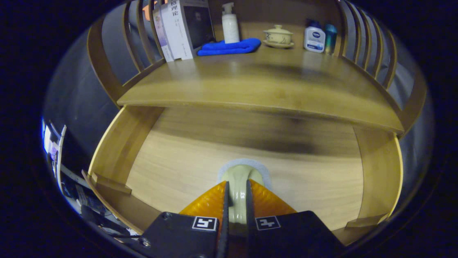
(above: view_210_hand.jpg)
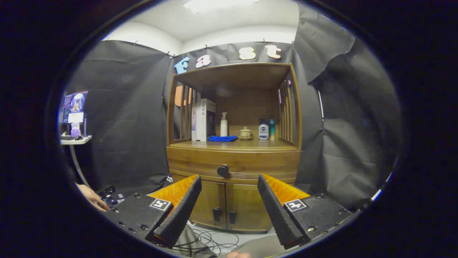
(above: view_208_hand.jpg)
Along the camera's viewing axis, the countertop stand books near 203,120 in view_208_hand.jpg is 62.8 cm out.
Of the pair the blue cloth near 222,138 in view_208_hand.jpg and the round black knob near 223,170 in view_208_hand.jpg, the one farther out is the blue cloth.
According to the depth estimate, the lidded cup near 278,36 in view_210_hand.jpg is 23.1 cm from the camera.
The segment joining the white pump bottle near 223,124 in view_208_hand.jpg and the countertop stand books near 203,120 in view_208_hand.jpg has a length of 14.2 cm.
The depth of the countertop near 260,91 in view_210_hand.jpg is 13.5 cm.
